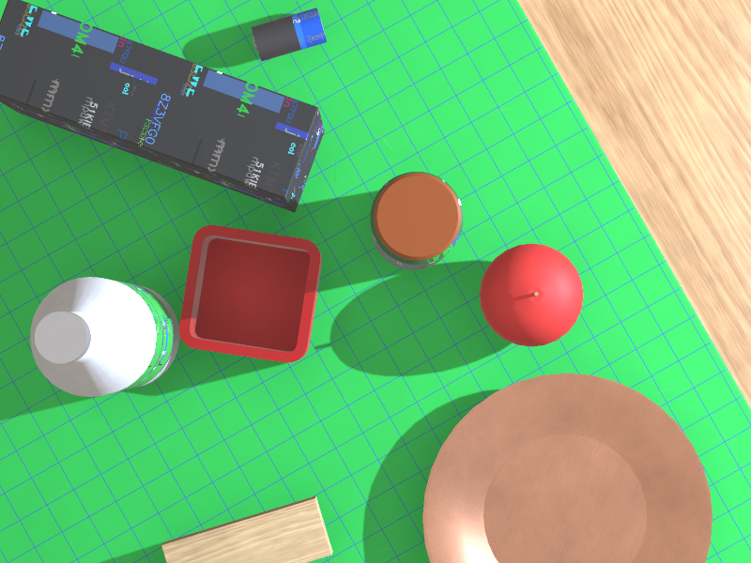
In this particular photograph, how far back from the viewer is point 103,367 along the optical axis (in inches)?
47.04

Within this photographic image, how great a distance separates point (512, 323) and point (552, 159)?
138mm

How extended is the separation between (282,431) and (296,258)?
12.6 cm

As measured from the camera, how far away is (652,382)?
4.642ft

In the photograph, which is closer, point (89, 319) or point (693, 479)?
point (89, 319)

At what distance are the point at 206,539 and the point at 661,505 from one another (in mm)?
328

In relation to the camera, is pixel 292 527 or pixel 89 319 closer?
pixel 89 319

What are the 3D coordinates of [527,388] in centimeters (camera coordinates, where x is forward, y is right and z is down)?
(139.4, 10.9, 7.7)

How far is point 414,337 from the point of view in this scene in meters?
1.416

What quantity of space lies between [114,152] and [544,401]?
360mm

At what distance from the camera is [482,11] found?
142.2cm

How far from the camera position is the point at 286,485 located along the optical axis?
1.413m

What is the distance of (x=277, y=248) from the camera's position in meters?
1.414

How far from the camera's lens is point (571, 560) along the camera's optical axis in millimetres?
1408

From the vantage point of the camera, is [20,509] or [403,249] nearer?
[403,249]

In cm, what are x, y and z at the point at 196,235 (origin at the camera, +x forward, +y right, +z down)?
(137.0, -12.6, -3.2)

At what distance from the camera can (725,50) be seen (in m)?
2.277
